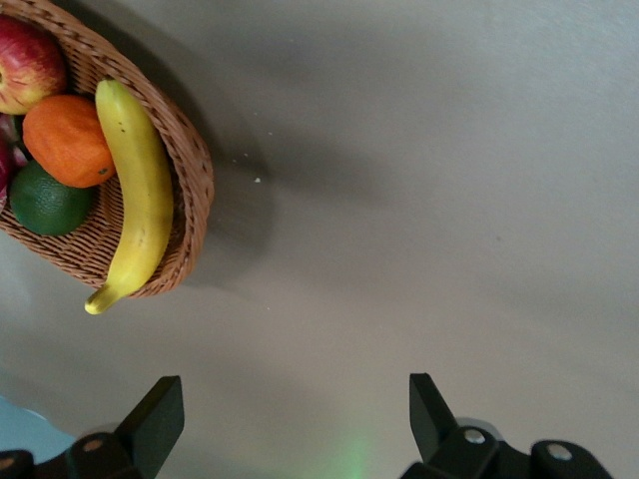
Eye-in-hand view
depth at the banana located at (x=135, y=195): 333 millimeters
deeper object, the spot at pixel (x=529, y=81) vs the spot at pixel (x=174, y=353): The spot at pixel (x=174, y=353)
the spot at pixel (x=524, y=48) depth: 254 millimeters
